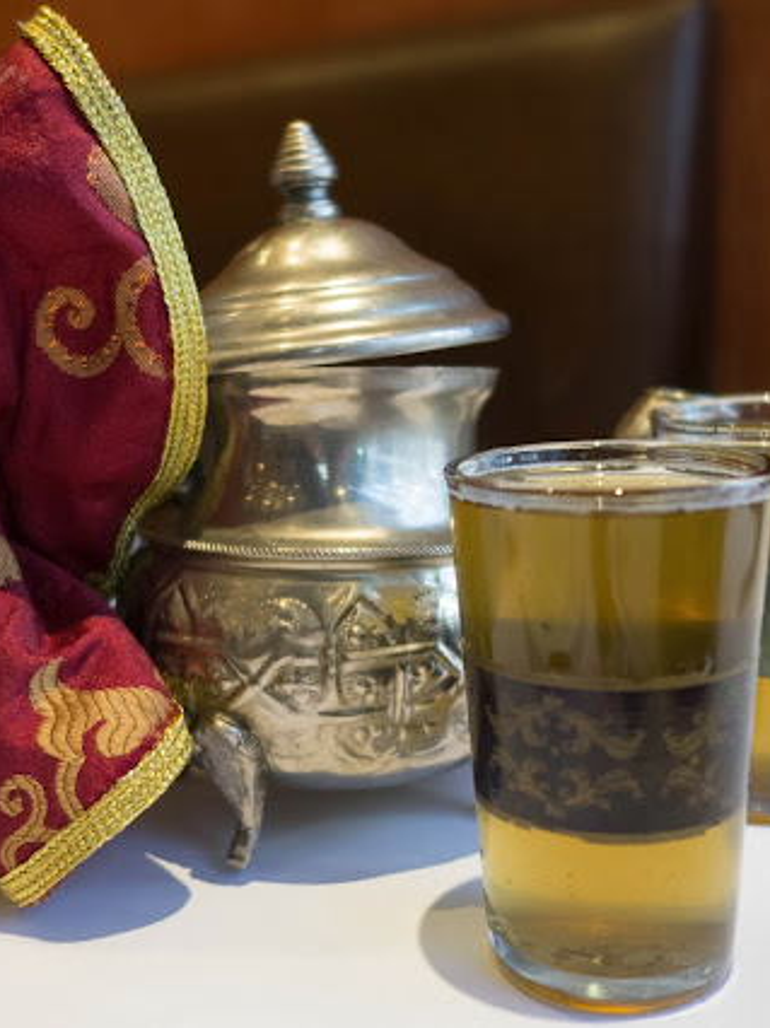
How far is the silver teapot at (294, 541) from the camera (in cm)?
40.5
